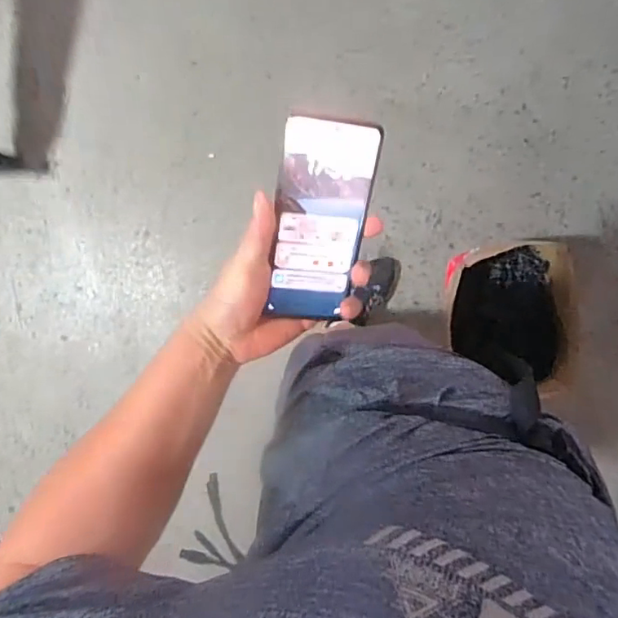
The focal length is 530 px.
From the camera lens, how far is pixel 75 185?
1.42 metres

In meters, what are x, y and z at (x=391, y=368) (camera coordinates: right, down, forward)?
(0.078, 0.056, 0.504)

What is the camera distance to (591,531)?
12.78 inches

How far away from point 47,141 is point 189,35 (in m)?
0.47

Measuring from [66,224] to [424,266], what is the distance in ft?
3.20

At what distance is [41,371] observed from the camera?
1.50m

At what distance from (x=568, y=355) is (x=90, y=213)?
1307 millimetres

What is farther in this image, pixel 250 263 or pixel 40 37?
pixel 40 37

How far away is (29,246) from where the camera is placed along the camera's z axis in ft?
4.84

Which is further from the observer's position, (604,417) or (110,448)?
(604,417)

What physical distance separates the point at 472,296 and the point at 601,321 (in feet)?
1.27

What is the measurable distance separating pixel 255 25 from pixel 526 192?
32.50 inches

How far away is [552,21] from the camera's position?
133.9cm

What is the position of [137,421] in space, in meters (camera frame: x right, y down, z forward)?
(-0.132, 0.086, 0.408)

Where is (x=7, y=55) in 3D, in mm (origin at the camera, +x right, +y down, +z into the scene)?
(-796, -671, 1406)

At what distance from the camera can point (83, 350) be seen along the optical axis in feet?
4.90

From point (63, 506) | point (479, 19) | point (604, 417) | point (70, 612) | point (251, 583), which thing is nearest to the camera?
point (251, 583)

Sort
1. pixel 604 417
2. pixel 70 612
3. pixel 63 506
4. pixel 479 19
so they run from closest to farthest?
pixel 70 612, pixel 63 506, pixel 479 19, pixel 604 417

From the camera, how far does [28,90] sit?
1.42 meters

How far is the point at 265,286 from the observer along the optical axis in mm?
427

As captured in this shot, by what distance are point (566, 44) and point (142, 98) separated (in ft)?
3.61

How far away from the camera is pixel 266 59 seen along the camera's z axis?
1.37 metres

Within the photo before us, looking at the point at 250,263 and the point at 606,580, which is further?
the point at 250,263
